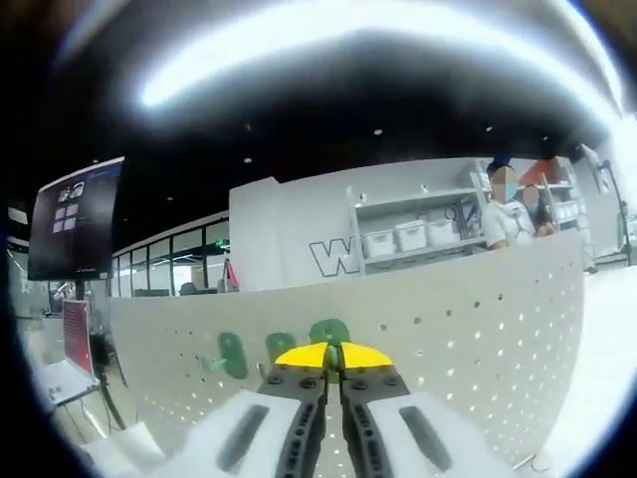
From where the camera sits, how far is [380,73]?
55.35 inches

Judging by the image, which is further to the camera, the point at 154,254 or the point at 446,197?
the point at 154,254

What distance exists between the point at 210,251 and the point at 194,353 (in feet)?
13.39

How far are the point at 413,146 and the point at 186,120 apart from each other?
2.78 m

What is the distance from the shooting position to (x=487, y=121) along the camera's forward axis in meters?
1.90

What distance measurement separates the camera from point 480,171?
2.02 meters

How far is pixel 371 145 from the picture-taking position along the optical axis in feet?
8.04

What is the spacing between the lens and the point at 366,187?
2.76m

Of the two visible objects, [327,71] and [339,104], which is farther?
[339,104]

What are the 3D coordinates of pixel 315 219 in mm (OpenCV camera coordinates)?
(-207, -333, 2792)

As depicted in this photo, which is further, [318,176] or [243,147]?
[318,176]

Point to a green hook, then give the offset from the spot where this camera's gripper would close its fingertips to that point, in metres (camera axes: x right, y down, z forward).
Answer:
(329,332), offset (-0.012, -0.002, -0.008)

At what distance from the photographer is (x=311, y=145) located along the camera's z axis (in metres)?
2.34

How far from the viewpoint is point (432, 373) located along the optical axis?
0.416 ft

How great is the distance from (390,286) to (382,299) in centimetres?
1.1

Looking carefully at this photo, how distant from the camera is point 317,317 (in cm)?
14.6

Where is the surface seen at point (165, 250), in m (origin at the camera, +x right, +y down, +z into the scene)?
(-3.839, 0.135, 3.803)

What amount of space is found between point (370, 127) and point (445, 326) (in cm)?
248.2
